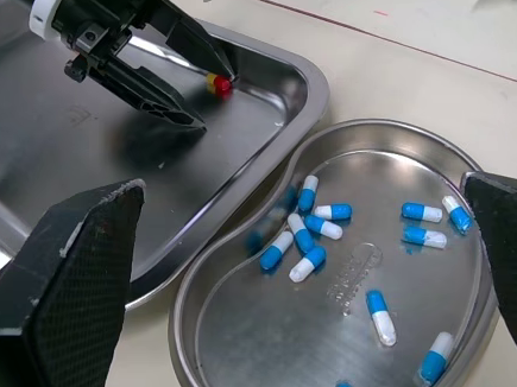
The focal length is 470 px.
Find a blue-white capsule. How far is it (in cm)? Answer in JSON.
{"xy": [411, 210], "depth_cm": 23.4}
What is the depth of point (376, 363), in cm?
18.9
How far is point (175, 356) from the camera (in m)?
0.177
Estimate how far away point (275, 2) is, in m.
0.392
